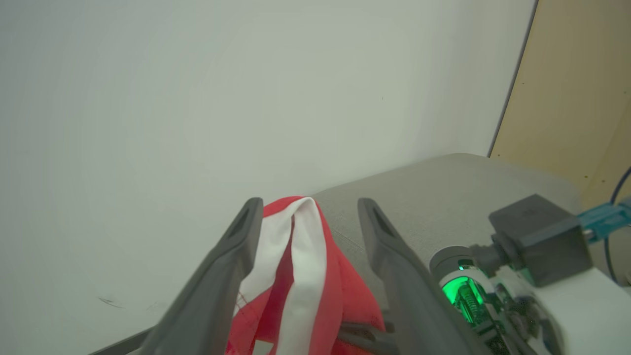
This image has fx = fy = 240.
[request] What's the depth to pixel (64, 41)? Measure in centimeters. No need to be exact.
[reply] 32 cm
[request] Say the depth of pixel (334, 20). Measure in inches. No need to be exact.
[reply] 22 in
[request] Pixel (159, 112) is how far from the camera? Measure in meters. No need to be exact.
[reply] 0.43 m
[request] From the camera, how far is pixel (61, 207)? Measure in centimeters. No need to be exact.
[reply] 38 cm
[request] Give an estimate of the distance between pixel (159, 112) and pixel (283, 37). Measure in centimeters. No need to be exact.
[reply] 29 cm
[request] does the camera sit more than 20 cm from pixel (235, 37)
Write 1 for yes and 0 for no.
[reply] 1
